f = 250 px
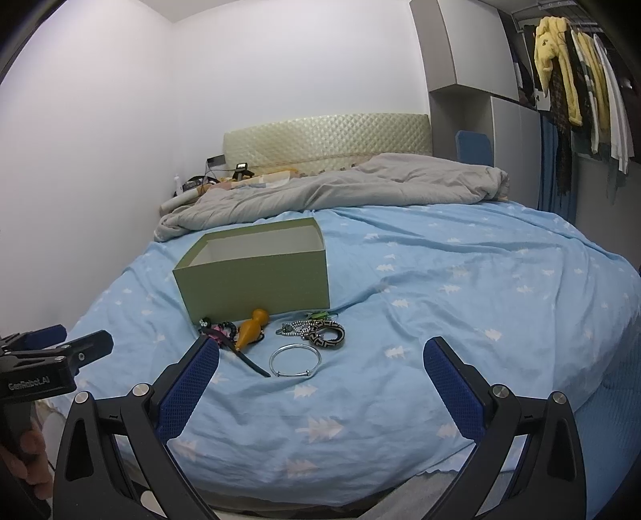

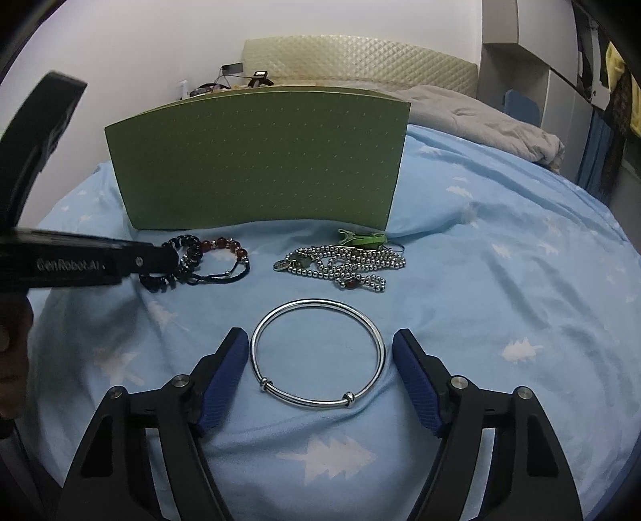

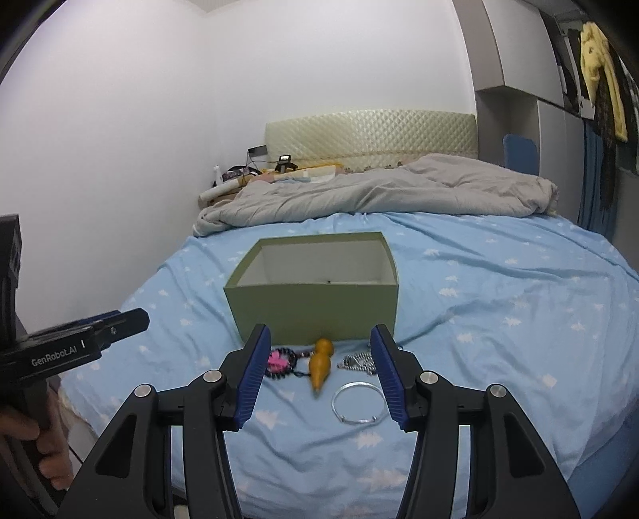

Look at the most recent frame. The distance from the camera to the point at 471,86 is 1339 mm.
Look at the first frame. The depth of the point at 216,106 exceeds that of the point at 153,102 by 404 mm.
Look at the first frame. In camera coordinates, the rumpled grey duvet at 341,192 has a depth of 879 mm.
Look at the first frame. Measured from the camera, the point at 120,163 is 1014 mm away.
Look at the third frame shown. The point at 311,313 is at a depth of 325 mm.
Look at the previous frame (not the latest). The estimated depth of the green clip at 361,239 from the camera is 174 mm.
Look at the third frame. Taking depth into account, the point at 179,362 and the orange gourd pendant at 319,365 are 233 mm apart.
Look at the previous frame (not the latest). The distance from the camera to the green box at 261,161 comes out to 152 mm.
